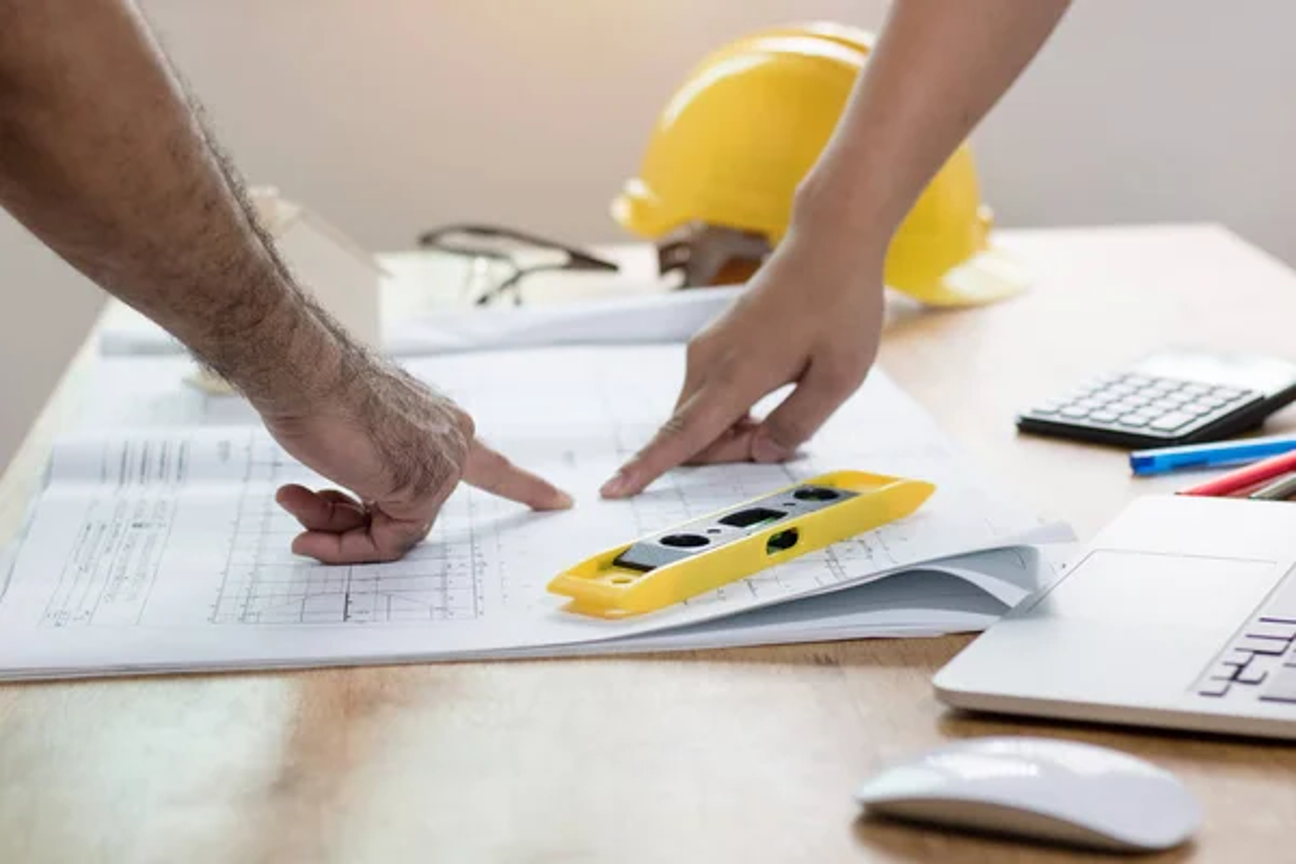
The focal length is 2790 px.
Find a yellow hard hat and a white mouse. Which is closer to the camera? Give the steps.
Yellow hard hat: at (780, 141), depth ≈ 171.3 cm
White mouse: at (1042, 793), depth ≈ 93.8 cm
Comparison: 93.8 < 171.3
Closer to the camera: white mouse
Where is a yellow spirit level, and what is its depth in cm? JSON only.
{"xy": [735, 541], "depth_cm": 116.1}
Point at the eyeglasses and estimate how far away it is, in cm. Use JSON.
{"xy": [506, 258], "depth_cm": 184.3}
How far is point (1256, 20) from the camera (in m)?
2.432
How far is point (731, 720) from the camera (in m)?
1.047
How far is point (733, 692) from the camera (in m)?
1.072
